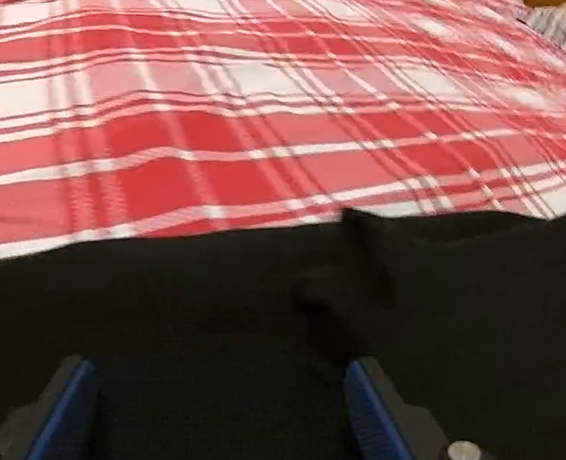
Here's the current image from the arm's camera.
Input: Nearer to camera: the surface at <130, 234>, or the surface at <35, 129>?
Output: The surface at <130, 234>
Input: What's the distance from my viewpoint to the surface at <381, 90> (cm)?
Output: About 32.7 centimeters
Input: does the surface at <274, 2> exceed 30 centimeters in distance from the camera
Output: Yep
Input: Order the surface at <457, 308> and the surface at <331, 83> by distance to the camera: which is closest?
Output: The surface at <457, 308>
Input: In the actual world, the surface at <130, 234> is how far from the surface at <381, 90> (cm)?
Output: About 23.4 centimeters
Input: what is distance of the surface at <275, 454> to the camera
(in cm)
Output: About 11.7 centimeters
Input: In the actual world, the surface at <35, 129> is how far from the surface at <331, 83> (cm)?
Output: About 20.4 centimeters
